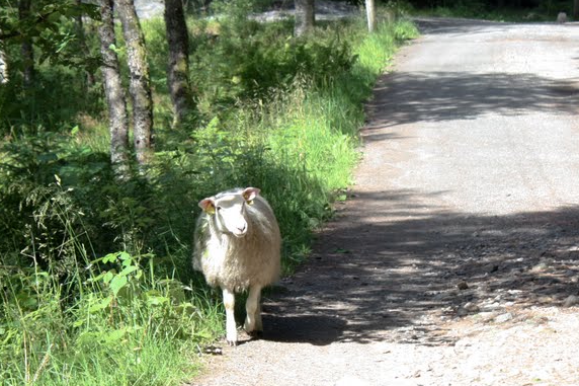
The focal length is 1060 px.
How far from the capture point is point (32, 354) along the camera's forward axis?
685cm

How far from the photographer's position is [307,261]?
1124 centimetres

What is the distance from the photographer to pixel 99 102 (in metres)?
26.9

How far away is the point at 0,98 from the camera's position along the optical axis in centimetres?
2399

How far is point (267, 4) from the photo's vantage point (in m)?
41.3

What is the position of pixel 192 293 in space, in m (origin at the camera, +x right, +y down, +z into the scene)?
(-0.82, 0.85, 8.93)

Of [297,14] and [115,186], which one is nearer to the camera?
[115,186]

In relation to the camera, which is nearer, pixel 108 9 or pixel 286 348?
pixel 286 348

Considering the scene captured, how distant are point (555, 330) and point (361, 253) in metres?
3.73

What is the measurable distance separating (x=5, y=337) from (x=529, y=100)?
1728 cm

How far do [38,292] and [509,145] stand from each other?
1182 cm

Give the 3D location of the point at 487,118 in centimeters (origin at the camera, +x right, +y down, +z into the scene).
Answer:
(383, -145, 2098)

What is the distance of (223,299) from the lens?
891 centimetres

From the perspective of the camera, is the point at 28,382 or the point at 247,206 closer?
the point at 28,382

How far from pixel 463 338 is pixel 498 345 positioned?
1.43ft

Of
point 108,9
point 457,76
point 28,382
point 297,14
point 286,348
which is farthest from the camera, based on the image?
point 297,14

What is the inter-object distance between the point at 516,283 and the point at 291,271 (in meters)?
2.32

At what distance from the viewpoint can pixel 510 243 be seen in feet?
37.1

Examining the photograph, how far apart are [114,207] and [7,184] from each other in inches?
47.7

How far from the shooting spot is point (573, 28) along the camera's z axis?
130ft

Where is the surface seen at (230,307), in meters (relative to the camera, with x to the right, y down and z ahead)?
(-0.48, 0.92, 8.49)

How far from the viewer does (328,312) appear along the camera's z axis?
30.7 feet

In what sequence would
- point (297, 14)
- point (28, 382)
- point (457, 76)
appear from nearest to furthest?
point (28, 382)
point (457, 76)
point (297, 14)
